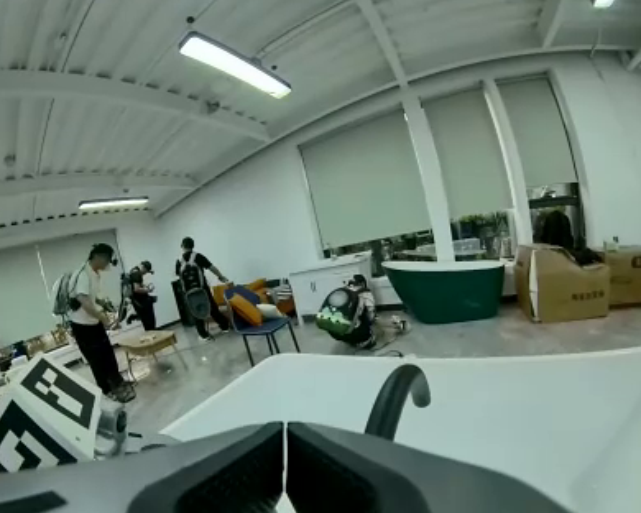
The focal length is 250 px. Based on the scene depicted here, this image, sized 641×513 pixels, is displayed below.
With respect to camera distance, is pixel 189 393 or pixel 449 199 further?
pixel 449 199

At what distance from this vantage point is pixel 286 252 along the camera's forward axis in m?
3.79

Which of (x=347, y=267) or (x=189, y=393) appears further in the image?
(x=347, y=267)

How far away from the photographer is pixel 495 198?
104.13 inches

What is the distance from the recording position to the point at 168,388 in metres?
1.89

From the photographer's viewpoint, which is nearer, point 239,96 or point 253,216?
point 239,96

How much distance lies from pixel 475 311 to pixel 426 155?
1.81 meters

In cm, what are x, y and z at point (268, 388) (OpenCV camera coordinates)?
(-18.9, 49.4, 83.2)

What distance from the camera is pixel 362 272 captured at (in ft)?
9.71

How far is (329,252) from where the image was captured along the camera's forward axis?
11.757 feet

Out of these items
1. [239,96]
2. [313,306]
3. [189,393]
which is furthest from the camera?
[313,306]

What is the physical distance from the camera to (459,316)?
7.492 ft

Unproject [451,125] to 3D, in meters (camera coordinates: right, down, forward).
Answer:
(1.541, -1.561, 2.722)

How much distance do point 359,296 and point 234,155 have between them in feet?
9.65

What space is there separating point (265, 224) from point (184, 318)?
8.691 ft

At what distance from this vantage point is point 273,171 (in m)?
3.67

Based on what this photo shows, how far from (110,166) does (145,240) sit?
7.017ft

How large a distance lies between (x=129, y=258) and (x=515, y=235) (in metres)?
6.32

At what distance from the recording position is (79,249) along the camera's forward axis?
3548 millimetres

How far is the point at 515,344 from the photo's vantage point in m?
1.63

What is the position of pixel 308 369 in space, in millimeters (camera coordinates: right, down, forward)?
(-42, 433, 893)

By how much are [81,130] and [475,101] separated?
4.26 metres

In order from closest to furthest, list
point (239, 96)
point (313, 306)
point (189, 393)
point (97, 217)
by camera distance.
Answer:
point (189, 393) → point (239, 96) → point (313, 306) → point (97, 217)
